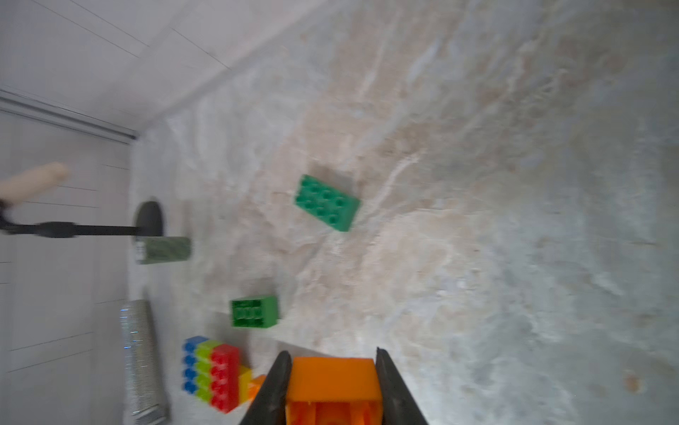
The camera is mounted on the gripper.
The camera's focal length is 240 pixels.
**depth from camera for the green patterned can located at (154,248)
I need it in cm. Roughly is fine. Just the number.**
37

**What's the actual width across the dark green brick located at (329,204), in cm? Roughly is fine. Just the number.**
3

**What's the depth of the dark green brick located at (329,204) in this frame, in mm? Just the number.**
243

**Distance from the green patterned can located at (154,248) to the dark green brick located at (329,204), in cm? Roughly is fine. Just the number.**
30

